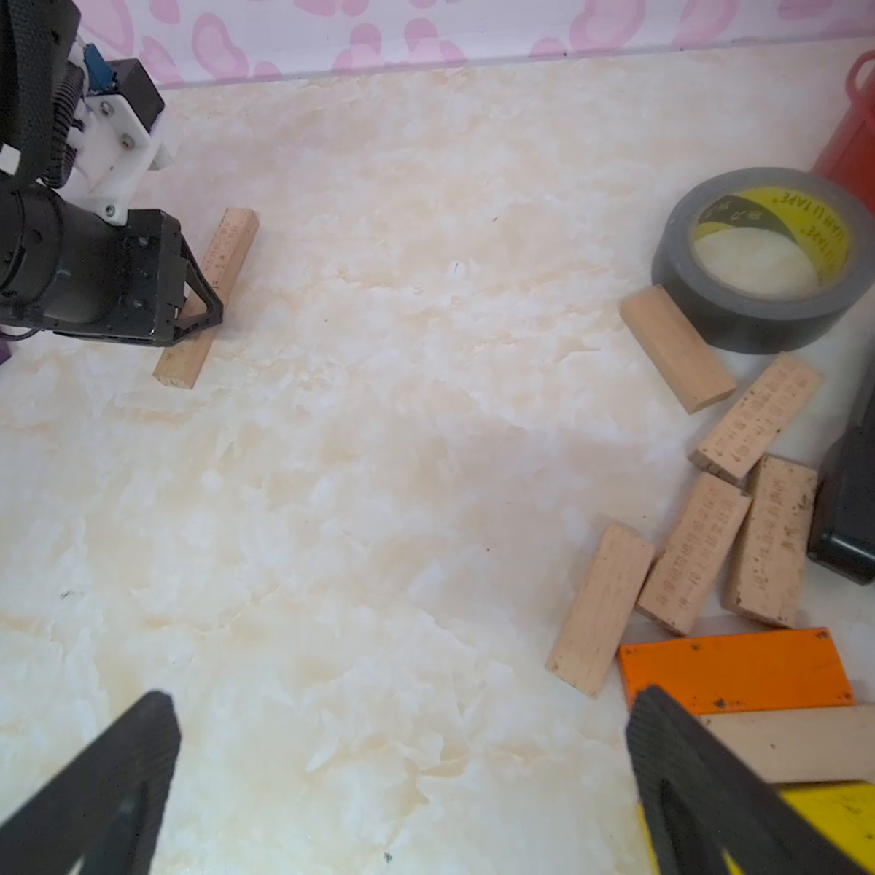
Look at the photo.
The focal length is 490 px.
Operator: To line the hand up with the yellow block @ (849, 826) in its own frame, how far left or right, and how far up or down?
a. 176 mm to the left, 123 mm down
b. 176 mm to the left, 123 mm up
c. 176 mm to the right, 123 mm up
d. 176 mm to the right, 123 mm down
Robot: d
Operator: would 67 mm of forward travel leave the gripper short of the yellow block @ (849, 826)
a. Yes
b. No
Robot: b
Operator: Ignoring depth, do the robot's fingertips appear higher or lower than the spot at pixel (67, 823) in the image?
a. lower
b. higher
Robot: b
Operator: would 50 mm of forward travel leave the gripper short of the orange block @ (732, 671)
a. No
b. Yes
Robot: b
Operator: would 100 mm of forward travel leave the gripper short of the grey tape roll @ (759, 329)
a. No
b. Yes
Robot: b
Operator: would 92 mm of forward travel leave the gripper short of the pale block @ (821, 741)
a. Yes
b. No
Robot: b
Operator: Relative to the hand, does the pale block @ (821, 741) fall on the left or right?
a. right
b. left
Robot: a
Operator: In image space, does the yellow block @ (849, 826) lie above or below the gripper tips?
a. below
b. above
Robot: a
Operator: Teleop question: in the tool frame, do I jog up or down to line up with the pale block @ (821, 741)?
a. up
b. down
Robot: b
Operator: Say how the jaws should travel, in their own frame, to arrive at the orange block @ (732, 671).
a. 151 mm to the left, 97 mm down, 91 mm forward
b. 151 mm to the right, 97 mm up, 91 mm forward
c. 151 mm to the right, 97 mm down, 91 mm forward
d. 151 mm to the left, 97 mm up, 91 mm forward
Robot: c
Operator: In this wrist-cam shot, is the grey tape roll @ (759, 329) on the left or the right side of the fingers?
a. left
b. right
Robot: b
